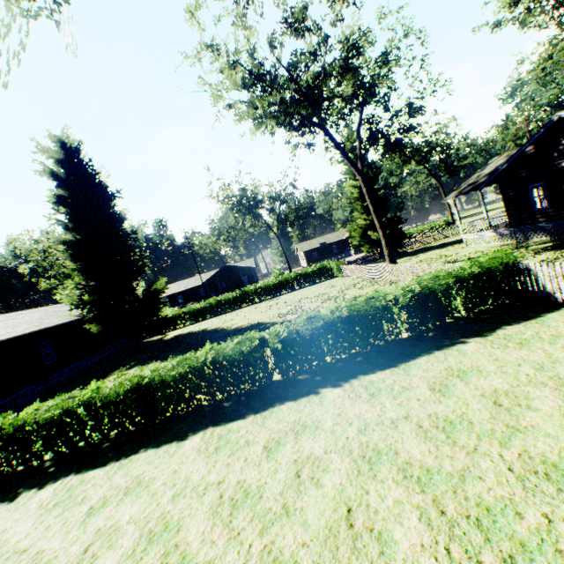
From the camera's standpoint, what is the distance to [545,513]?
339cm

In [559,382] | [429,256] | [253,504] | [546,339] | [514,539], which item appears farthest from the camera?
[429,256]

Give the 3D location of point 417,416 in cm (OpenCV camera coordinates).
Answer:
(275, 273, 574)

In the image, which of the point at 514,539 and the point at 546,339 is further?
the point at 546,339

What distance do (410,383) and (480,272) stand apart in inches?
192

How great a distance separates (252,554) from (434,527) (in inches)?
99.5

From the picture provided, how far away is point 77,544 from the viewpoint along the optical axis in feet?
17.3

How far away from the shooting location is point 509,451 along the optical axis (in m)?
4.32

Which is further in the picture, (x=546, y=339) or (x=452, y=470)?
(x=546, y=339)

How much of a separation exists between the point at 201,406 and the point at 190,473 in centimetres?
268

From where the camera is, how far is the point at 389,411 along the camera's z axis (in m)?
6.16

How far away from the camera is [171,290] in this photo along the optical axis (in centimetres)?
6391

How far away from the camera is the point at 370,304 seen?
9.16 metres

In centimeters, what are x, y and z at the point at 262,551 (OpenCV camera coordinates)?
(-28, 384, 403)

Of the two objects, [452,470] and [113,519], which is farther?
[113,519]

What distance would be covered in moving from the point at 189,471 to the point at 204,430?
1.60 metres

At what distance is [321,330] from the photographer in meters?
9.88

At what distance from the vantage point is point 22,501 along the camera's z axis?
7285 mm

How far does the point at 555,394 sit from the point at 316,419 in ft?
15.2

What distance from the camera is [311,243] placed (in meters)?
69.9

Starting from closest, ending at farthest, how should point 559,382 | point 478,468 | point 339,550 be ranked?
1. point 339,550
2. point 478,468
3. point 559,382

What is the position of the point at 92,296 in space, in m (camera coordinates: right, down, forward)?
(-16.26, 1.24, 24.14)

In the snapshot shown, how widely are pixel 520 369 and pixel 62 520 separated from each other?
411 inches
